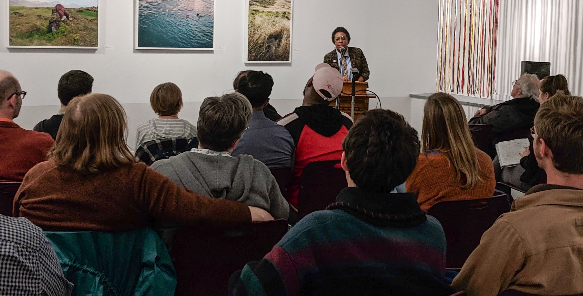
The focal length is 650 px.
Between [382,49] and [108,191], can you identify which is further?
[382,49]

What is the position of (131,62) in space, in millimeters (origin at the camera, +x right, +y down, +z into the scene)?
(-2001, -1072, 8223)

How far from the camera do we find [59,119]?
4387mm

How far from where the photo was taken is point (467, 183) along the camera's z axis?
3122mm

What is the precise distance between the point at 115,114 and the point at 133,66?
6.03 metres

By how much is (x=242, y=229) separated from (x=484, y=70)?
7.74 m

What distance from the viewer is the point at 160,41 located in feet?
27.3

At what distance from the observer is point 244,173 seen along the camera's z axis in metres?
2.66

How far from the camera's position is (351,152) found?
182cm

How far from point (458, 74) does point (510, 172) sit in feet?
18.1

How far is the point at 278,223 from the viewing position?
242 cm

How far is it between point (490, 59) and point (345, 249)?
830 cm

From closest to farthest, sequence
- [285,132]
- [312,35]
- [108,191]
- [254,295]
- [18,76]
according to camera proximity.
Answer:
[254,295] → [108,191] → [285,132] → [18,76] → [312,35]

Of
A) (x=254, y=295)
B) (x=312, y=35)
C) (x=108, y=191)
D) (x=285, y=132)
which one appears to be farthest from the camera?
(x=312, y=35)

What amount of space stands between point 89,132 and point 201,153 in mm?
506

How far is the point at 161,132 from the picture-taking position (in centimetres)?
418

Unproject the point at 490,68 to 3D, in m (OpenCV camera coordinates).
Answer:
(2.90, -1.17, 9.34)

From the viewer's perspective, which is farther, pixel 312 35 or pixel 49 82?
pixel 312 35

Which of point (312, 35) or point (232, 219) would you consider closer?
point (232, 219)

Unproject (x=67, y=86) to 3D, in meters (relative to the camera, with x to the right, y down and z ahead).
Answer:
(-1.59, -0.44, 4.71)

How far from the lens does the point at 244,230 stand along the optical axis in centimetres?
243

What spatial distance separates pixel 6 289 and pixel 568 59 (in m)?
8.00

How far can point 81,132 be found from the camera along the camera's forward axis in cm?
233
